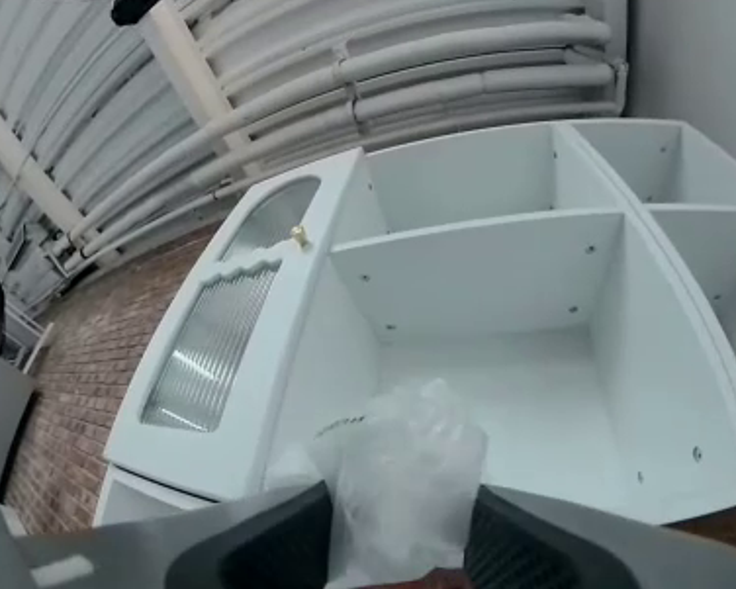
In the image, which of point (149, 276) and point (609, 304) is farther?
point (149, 276)

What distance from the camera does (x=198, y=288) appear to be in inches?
18.55

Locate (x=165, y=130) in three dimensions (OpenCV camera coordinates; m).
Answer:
(-1.180, -0.978, 1.500)

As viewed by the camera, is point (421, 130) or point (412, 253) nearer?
point (412, 253)

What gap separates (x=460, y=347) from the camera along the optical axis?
1.640 ft

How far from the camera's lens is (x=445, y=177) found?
23.60 inches

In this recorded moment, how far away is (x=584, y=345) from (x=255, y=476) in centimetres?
50.7

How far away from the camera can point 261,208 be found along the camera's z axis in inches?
23.89

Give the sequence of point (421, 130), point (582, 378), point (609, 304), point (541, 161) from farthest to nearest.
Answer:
point (421, 130), point (541, 161), point (582, 378), point (609, 304)

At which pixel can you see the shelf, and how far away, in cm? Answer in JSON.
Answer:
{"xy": [527, 384], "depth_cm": 41.1}

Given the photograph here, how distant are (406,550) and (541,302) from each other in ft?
1.398

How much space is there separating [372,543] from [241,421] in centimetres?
21.2

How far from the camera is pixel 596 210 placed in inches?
11.51

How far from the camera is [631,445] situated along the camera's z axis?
25.6 centimetres

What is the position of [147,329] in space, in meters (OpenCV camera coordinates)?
(-0.947, 0.121, 1.134)

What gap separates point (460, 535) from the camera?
8.2 cm

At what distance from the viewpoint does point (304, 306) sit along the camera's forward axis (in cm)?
33.8

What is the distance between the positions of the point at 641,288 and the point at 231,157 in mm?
1511

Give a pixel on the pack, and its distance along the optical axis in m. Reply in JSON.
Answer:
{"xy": [400, 482], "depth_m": 0.081}
